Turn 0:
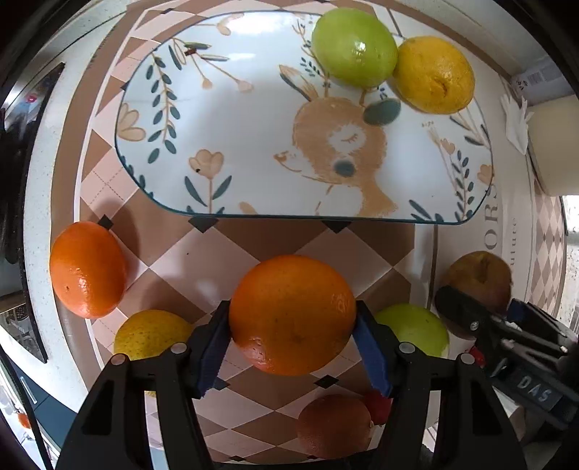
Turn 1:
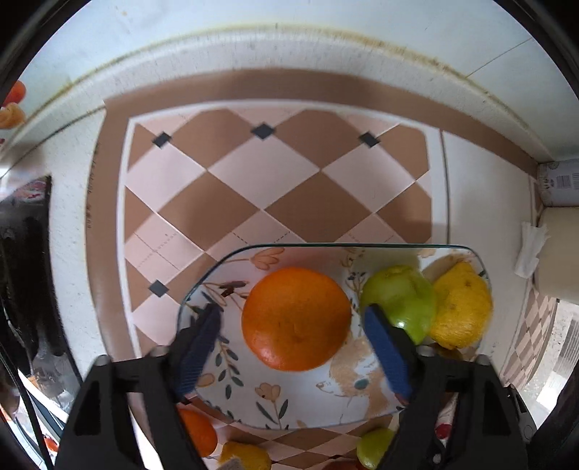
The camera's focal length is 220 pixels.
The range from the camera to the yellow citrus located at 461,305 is 11.1 centimeters.
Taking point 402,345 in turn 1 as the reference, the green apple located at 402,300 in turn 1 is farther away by 3.4 centimeters.
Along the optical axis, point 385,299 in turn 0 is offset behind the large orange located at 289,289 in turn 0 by 5.7 centimeters.
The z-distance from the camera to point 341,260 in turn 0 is 13.9 centimeters.
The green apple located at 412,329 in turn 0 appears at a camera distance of 10.2 centimeters.
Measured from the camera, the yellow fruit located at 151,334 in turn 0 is 9.2 centimeters away.
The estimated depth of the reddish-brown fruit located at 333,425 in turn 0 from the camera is 10.8 centimeters.
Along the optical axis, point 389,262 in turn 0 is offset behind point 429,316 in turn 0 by 3.6 centimeters.
